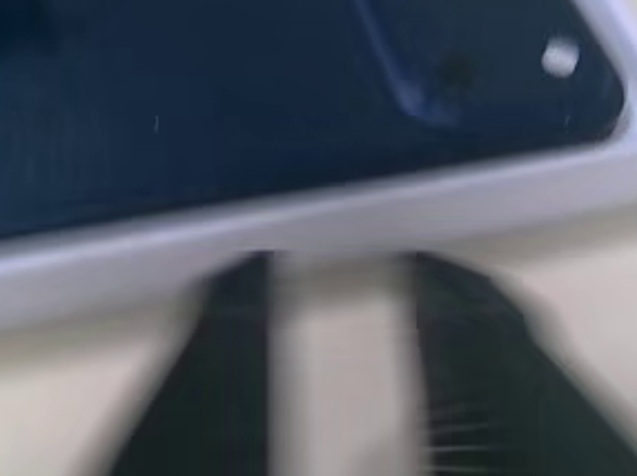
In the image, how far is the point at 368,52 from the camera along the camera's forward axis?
14.2 cm

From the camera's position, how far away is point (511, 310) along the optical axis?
8.6 cm

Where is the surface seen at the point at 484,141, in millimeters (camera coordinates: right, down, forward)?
(26, -16, 143)

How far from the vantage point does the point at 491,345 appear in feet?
0.260

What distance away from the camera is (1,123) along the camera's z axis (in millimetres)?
119

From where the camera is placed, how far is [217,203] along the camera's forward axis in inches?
4.78

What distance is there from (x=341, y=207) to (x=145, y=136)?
0.029 meters

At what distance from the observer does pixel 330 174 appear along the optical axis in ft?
0.413

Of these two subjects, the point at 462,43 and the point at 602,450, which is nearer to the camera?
the point at 602,450

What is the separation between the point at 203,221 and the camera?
4.67 inches

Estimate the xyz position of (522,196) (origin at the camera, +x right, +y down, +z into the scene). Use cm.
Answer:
(3.4, -0.7, 15.1)

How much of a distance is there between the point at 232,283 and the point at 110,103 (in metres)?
0.049

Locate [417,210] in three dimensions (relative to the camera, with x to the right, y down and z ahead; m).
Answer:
(0.015, -0.004, 0.134)

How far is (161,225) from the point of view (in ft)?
0.385

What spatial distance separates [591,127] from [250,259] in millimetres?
84

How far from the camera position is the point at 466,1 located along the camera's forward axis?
0.526 feet

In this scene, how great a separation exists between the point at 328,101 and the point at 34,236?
0.160 feet

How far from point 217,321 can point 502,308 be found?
2.7 centimetres

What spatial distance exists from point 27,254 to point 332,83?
53mm
